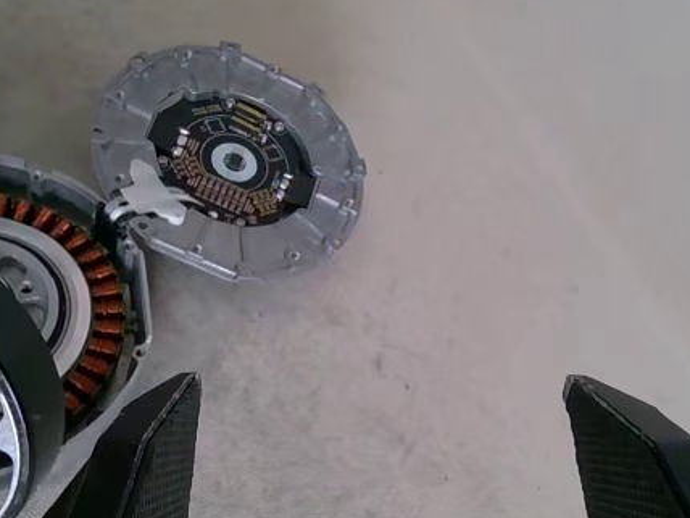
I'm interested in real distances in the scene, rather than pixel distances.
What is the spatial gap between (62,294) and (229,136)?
0.080m

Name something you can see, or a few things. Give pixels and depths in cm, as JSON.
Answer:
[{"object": "lid", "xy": [229, 184], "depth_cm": 20.8}]

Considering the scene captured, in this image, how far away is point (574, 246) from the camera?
0.308m

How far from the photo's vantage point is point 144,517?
0.071 m

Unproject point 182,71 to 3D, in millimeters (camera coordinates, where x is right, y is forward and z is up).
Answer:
(-55, 217, 63)

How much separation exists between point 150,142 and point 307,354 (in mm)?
87

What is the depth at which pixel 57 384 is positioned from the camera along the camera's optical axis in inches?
4.58

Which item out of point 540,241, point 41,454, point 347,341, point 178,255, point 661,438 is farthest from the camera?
point 540,241

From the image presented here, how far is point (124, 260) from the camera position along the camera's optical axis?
18.4cm

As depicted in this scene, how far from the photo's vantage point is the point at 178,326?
0.670ft

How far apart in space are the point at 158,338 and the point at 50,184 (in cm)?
5.7

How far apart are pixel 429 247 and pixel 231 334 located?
3.92 inches

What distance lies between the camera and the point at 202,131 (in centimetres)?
21.4

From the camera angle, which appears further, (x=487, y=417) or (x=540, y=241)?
(x=540, y=241)

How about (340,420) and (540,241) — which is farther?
(540,241)

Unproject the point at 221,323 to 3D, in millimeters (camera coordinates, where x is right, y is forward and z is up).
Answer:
(-42, 211, -22)

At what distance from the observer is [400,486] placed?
0.210 metres

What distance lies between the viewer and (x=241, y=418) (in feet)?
0.652
